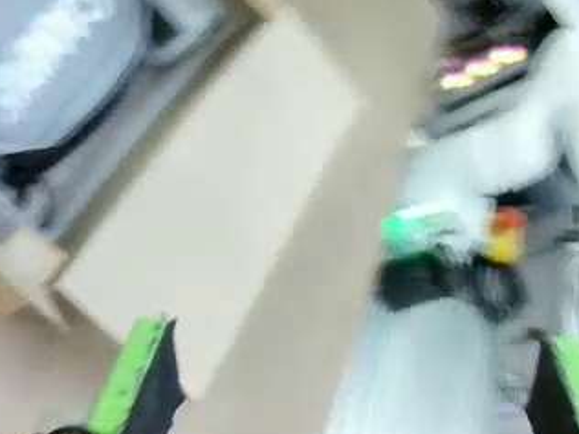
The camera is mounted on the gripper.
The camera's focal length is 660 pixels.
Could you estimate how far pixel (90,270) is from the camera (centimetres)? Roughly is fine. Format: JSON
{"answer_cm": 40}

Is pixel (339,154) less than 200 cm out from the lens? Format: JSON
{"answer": true}

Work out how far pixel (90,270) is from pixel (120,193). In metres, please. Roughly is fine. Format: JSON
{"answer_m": 0.06}

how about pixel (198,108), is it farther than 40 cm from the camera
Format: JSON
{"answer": true}

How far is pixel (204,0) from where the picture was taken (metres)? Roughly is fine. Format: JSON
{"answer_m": 0.55}

